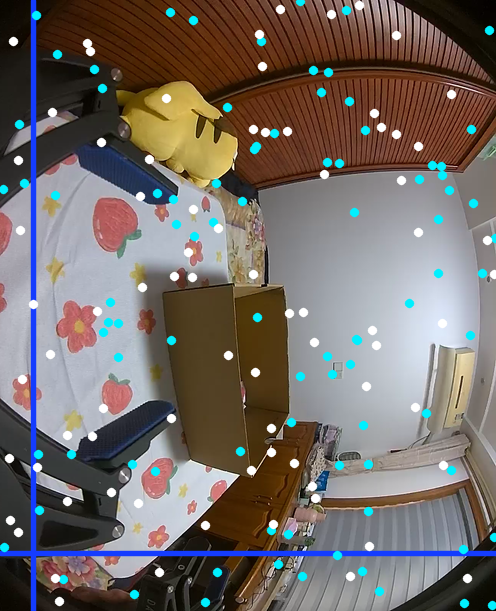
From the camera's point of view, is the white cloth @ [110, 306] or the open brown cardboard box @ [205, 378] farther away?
the open brown cardboard box
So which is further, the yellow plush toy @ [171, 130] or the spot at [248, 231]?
the spot at [248, 231]
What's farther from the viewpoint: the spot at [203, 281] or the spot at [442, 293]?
the spot at [442, 293]
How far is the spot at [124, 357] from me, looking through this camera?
approx. 26.7cm
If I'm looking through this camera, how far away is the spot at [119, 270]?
approx. 26.7cm
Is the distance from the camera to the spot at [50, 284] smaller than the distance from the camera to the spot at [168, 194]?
no
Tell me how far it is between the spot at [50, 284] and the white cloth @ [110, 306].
approx. 8.4cm
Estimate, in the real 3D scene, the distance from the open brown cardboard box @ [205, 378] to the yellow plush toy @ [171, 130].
approx. 61.0cm
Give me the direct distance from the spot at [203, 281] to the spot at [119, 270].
approx. 19.5cm
